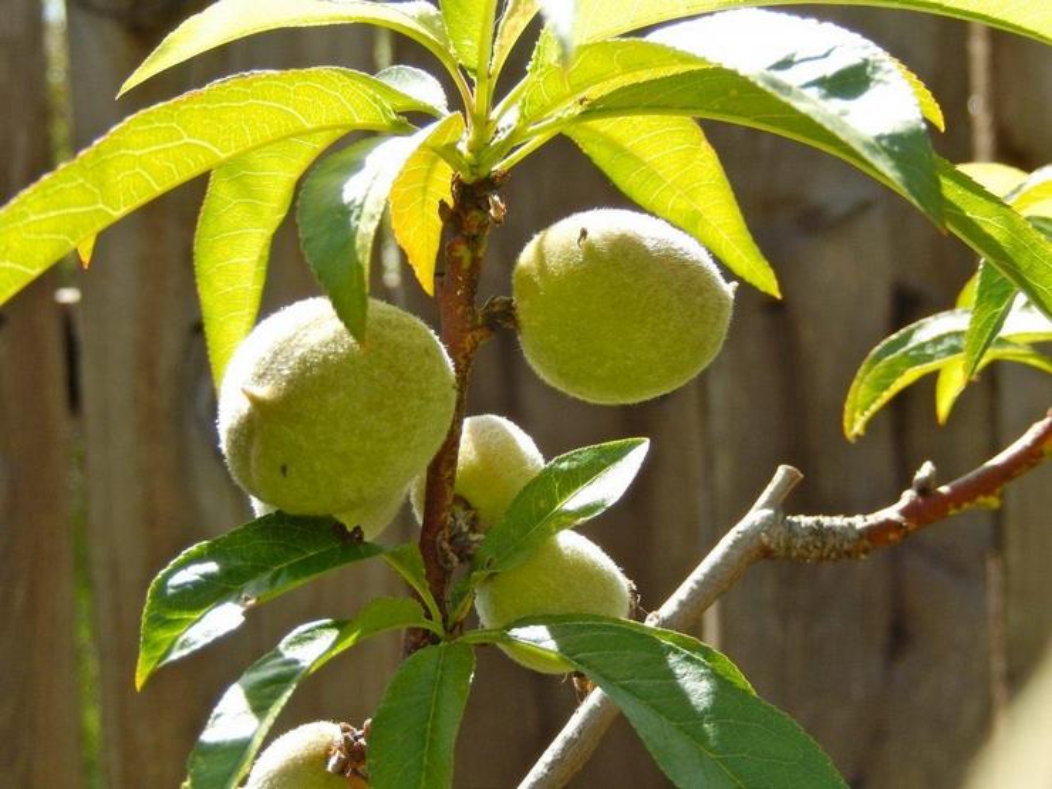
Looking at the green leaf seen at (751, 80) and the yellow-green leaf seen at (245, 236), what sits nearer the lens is the green leaf.
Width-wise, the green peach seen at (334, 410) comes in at 3.8cm.
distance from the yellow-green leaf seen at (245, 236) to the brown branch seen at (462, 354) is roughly 4.7cm
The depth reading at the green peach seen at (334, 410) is 30.8cm.
